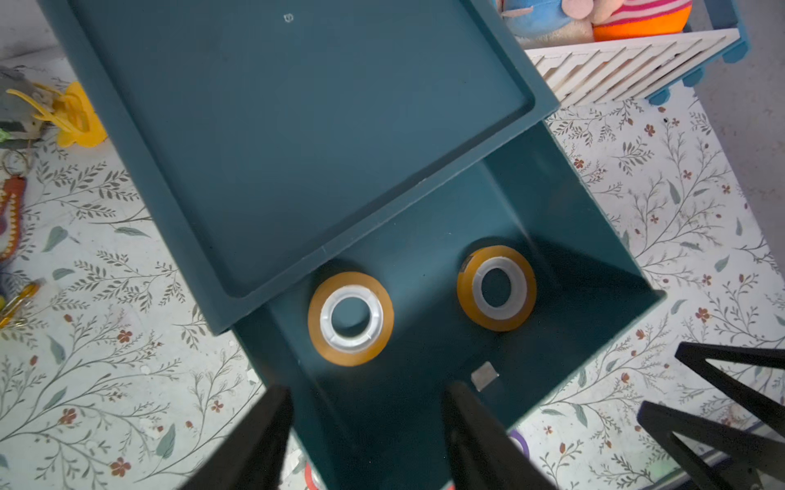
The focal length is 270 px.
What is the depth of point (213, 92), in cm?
12.5
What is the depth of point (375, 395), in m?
0.182
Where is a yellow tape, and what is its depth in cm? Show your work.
Pixel: (500, 325)
Opposite edges: (457, 288), (536, 288)
Span in pixels = 536 - 457 = 79 px
Actual span: about 5.8 cm
Depth = focal length * actual span / span in pixels = 270 * 5.8 / 79 = 19.8 cm
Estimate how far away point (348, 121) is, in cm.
12.9
